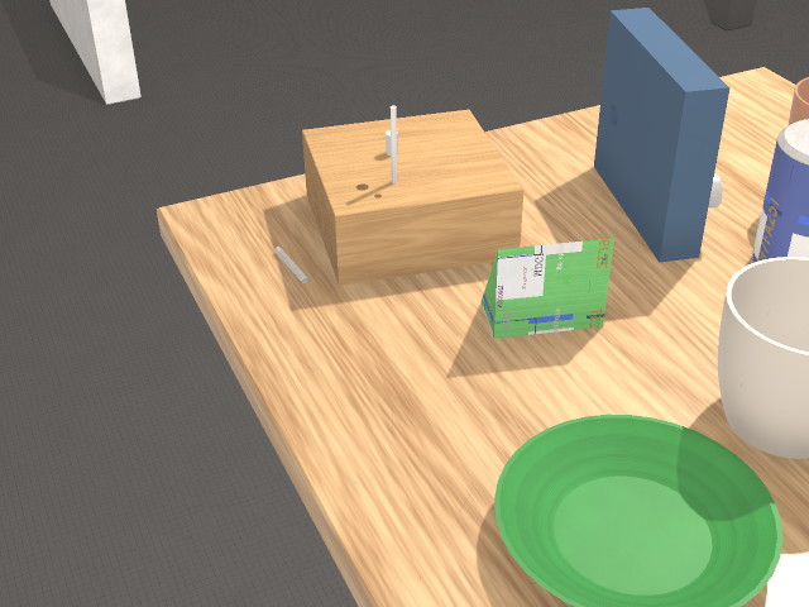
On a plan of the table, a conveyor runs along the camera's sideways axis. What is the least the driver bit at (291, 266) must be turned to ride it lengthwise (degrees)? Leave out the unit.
60
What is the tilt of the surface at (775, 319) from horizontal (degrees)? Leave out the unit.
83
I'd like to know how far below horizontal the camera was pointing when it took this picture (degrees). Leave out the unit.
36
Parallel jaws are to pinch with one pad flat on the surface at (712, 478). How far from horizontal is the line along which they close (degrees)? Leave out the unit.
57
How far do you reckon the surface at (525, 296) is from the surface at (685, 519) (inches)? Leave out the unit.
7.7
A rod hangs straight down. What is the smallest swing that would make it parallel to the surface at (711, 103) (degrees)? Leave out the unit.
0
